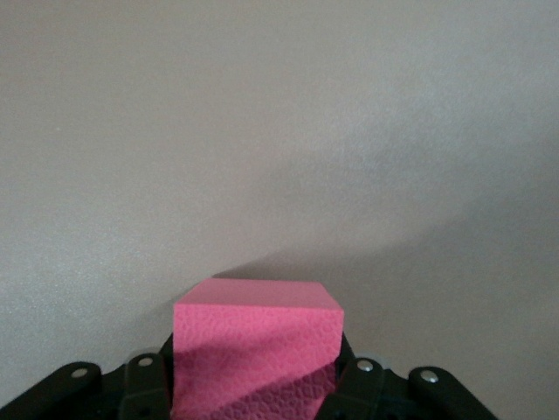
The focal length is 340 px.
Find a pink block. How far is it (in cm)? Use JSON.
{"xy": [257, 343], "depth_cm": 11.7}
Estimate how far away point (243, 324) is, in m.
0.117
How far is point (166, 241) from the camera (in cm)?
17.3
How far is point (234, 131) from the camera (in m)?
0.177
